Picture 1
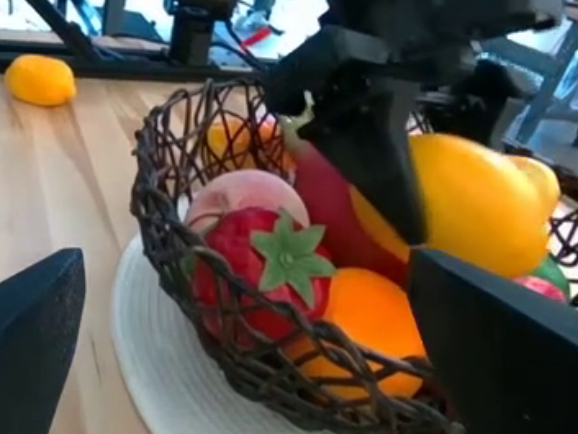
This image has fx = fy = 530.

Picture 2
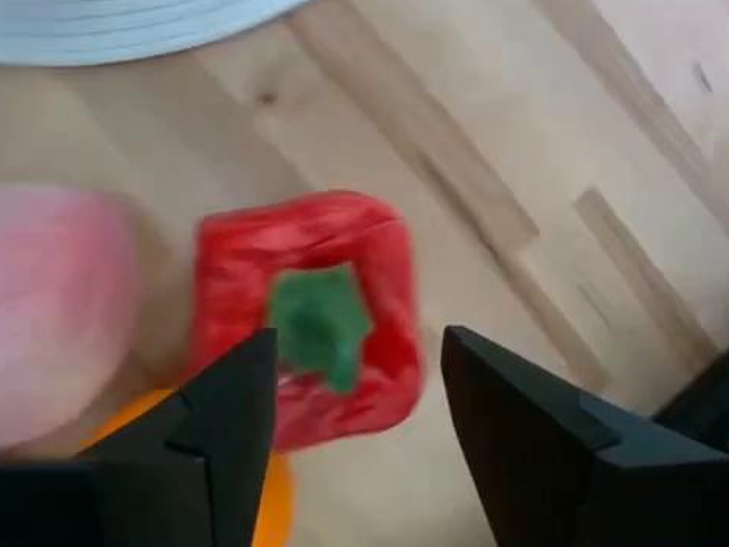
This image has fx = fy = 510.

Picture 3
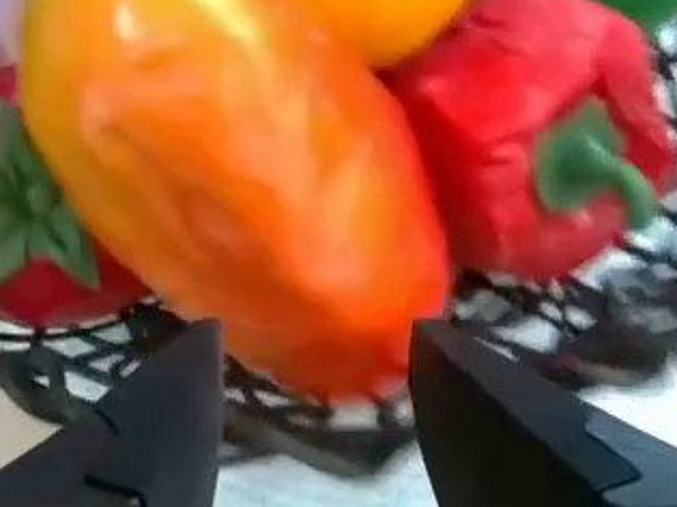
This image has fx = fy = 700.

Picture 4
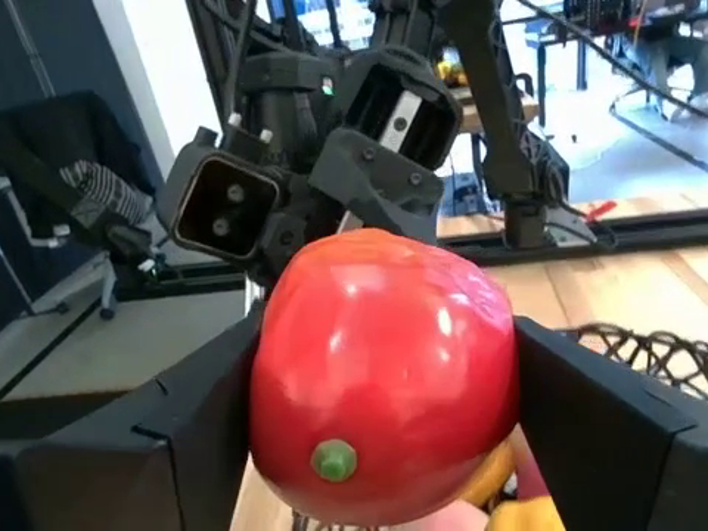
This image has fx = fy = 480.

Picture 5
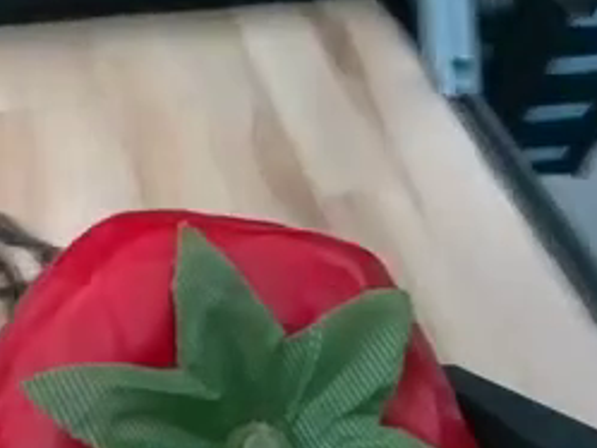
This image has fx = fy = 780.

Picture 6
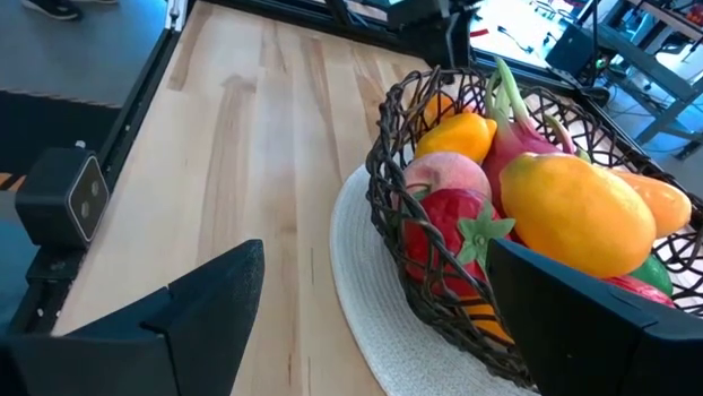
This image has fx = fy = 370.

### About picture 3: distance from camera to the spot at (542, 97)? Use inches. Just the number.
5.9

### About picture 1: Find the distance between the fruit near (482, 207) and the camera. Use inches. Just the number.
10.1

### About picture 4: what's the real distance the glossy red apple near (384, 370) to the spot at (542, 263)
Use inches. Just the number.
24.6

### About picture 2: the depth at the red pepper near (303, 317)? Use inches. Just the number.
6.2

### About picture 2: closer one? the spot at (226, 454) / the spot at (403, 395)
spot at (226, 454)

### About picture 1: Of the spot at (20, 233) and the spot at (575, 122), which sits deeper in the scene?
spot at (575, 122)

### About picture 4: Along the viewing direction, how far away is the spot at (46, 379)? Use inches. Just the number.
94.4

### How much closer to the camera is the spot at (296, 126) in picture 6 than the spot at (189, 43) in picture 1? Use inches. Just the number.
11.1

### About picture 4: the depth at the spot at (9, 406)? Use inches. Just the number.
88.8

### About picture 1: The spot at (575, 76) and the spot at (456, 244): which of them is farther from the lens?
spot at (575, 76)

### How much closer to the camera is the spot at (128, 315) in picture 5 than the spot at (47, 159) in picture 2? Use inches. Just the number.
3.4

